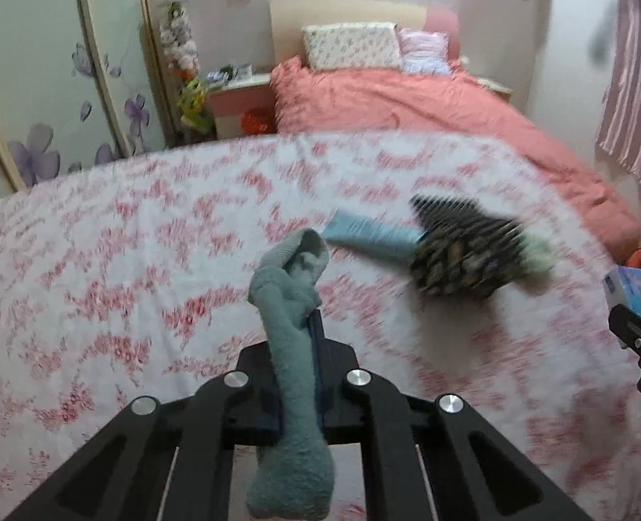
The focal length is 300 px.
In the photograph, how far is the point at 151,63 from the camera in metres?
1.530

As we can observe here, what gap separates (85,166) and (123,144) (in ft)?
1.219

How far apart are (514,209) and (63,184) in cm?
65.6

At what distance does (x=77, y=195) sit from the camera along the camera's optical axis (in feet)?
1.060

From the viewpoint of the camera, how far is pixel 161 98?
176.5 centimetres

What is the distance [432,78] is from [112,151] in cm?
200.8

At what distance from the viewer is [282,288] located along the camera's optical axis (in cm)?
11.0

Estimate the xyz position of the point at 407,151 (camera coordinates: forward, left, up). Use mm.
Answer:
(363, -116, 141)

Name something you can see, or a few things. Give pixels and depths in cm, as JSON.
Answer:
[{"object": "grey-green sock", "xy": [294, 370], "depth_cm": 8.6}, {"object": "floral bedspread", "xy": [80, 273], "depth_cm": 22.4}]

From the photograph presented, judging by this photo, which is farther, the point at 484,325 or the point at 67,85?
the point at 67,85

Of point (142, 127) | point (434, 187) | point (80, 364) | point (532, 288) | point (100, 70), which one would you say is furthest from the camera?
point (142, 127)

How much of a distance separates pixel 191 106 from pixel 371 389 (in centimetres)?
223.7

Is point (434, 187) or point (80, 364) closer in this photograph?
point (80, 364)

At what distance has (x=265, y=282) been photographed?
0.359ft

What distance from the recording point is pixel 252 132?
167.5 centimetres

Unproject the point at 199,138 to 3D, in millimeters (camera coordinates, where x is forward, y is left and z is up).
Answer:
(1968, 889, 908)

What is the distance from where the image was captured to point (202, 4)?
139.1 cm

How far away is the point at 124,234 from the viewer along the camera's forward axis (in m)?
0.260
